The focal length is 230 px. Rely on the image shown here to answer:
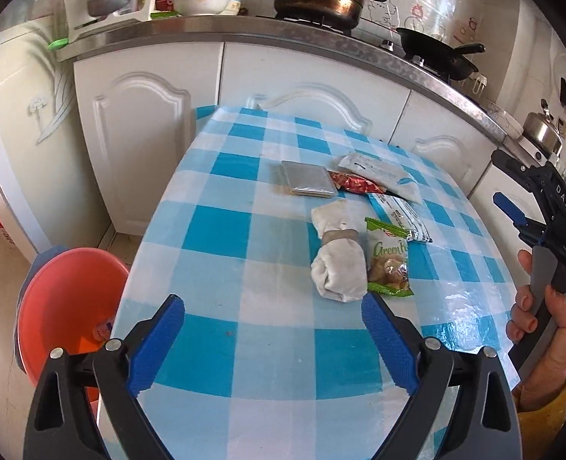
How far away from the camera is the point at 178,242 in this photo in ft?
0.611

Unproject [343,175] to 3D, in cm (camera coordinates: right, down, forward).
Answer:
(7.9, -7.0, 28.6)

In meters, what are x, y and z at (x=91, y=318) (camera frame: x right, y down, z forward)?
(-0.352, 0.165, 0.293)

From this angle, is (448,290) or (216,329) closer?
(216,329)

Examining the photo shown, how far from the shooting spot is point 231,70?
375mm

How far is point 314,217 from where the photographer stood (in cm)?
21.6

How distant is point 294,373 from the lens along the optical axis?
13.7 centimetres

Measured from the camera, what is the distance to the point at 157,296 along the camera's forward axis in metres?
0.149

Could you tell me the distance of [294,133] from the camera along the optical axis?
389 millimetres

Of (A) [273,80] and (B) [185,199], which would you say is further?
(A) [273,80]

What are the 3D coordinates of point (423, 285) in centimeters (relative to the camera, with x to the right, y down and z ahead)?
(15.8, 6.1, 21.9)

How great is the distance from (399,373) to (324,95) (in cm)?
49.3

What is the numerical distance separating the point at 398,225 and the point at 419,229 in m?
0.033

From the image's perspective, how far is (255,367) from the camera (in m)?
0.134

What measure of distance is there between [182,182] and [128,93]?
377mm

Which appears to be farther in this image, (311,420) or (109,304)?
(109,304)

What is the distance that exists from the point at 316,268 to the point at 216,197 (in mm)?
129

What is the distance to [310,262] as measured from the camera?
0.206 metres

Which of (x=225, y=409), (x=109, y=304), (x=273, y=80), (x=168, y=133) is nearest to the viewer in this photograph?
(x=225, y=409)

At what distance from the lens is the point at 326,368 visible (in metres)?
0.143

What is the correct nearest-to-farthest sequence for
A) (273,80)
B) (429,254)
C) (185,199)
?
(185,199) < (429,254) < (273,80)

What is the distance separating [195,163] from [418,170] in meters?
0.454

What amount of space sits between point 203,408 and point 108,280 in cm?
26.2
